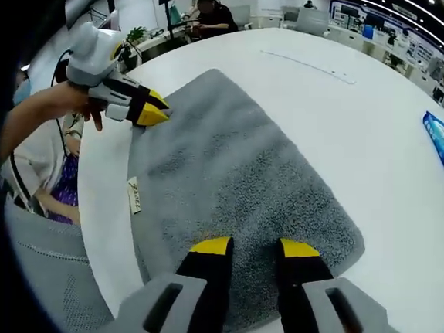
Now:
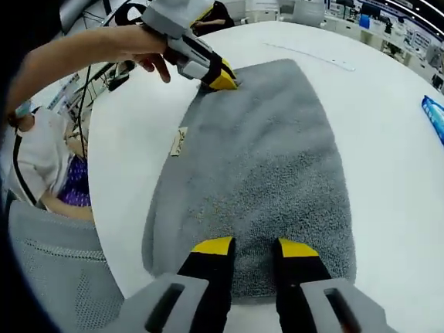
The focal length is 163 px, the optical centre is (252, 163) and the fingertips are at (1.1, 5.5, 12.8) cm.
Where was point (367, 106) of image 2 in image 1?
[365, 123]
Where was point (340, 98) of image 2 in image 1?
[337, 114]
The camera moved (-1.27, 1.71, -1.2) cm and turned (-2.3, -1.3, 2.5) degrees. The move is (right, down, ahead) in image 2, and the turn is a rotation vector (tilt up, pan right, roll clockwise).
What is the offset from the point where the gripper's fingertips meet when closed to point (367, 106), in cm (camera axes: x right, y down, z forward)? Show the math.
Same point in image 1: (365, 123)
Lens distortion: too large to triangulate
Depth ≈ 21.7 cm
Right of the camera ≈ 19.7 cm
Down from the camera ≈ -9.9 cm
Offset = (right, down, depth) - fingertips = (19.7, -9.9, 21.7) - (1.1, 5.5, 12.8) = (18.6, -15.4, 8.9) cm
Would closing now pinch that exact spot? no
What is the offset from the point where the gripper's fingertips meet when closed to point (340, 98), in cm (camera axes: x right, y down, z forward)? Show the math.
Same point in image 1: (337, 114)
Lens distortion: too large to triangulate
Depth ≈ 22.8 cm
Right of the camera ≈ 14.7 cm
Down from the camera ≈ -10.9 cm
Offset = (right, down, depth) - fingertips = (14.7, -10.9, 22.8) - (1.1, 5.5, 12.8) = (13.6, -16.4, 10.0) cm
Would closing now pinch that exact spot? no
